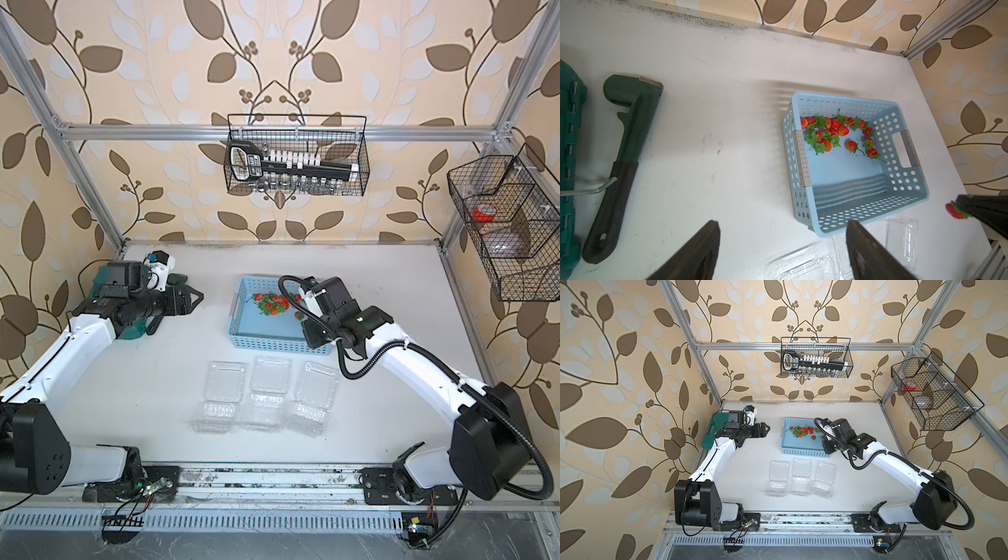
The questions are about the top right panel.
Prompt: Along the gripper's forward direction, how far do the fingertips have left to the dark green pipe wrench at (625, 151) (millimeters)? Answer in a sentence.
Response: Only counting the approach direction, the dark green pipe wrench at (625, 151) is forward of the fingertip plane by 117mm.

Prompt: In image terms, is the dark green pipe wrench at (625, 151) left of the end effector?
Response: yes

